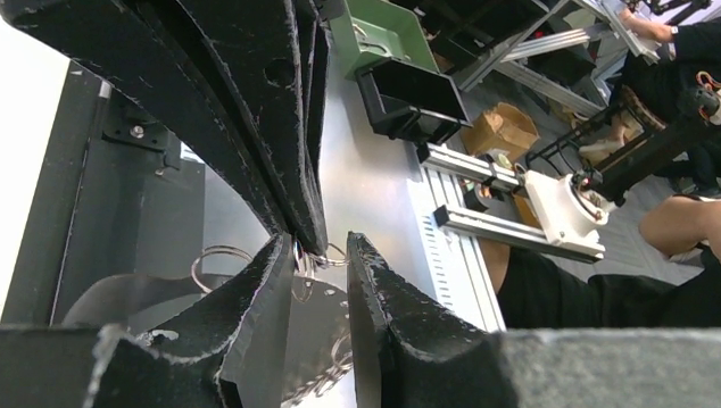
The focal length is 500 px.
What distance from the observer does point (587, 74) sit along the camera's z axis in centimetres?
346.7

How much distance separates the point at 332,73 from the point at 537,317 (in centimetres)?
59.1

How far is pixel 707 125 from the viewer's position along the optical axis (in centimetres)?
74.2

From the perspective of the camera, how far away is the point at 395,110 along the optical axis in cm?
79.6

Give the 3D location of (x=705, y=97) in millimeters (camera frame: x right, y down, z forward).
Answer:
(493, -154, 728)

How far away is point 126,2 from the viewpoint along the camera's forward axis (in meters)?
0.09

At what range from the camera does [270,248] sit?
125 millimetres

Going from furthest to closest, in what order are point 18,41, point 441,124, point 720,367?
point 441,124 → point 18,41 → point 720,367

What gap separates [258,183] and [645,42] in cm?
313.6

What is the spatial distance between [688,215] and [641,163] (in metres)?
0.11

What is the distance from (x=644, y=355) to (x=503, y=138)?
2.67 m

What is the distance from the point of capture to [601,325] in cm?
96.4

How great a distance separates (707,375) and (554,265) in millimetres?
1066

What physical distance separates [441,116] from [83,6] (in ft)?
2.48

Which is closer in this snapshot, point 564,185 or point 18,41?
point 18,41

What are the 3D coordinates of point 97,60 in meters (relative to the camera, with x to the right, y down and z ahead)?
(-0.057, -0.031, 0.100)

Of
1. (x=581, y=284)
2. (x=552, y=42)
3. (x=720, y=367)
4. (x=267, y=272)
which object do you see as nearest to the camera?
(x=720, y=367)

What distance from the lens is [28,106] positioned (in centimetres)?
47.7

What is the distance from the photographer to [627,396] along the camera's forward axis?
1.30 inches

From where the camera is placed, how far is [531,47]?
2835mm

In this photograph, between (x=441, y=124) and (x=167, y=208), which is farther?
(x=441, y=124)

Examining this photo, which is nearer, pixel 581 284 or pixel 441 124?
pixel 441 124

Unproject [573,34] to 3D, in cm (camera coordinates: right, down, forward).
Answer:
(125.1, -99.9, 293.7)
